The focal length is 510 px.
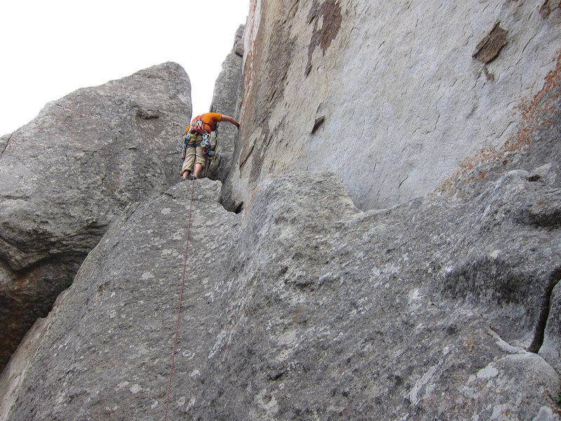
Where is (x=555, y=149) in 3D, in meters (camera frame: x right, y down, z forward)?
(1.27, -0.28, 2.37)

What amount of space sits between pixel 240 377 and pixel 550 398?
5.12ft

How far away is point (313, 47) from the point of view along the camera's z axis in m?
5.50

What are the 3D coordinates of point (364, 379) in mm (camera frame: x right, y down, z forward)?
(341, 690, 2092)

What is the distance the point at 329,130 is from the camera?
4676mm

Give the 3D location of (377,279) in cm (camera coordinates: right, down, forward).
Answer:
(47, 34, 250)

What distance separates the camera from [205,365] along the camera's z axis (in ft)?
10.4

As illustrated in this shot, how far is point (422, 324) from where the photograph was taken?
210 cm

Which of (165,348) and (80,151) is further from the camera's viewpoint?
(80,151)

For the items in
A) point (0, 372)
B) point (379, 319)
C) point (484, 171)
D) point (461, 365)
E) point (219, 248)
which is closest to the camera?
point (461, 365)

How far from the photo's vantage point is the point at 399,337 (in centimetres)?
213

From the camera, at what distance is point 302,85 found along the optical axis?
18.1 ft

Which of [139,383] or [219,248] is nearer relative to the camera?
[139,383]

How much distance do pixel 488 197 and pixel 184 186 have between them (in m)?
3.25

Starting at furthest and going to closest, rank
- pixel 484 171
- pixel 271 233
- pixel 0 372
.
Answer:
pixel 0 372
pixel 271 233
pixel 484 171

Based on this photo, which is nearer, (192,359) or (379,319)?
(379,319)

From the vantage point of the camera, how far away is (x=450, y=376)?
5.81 feet

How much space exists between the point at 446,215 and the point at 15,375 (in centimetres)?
441

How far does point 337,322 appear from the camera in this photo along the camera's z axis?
246cm

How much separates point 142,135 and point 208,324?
3847 mm

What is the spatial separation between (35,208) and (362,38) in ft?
12.4

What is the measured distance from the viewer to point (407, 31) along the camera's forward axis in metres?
3.95

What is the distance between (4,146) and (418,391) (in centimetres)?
588
